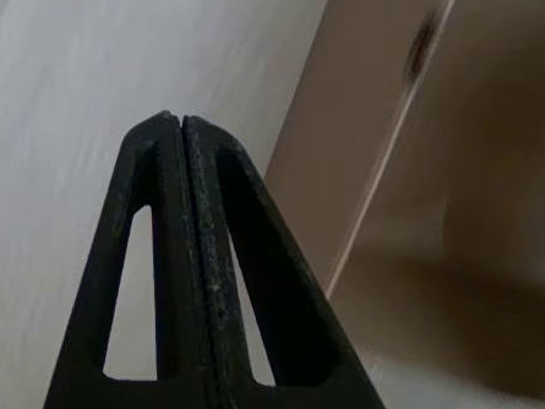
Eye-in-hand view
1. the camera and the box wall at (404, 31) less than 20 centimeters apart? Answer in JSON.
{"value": false}
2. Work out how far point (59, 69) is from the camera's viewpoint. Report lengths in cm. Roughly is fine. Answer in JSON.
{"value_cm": 44}
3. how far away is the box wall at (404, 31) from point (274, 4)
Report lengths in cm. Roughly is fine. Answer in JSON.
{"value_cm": 11}
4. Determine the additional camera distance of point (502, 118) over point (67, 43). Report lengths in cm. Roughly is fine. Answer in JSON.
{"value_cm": 8}
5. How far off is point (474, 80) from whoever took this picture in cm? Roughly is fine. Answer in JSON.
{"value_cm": 50}
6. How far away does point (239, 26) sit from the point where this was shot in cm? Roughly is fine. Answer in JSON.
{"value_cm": 45}
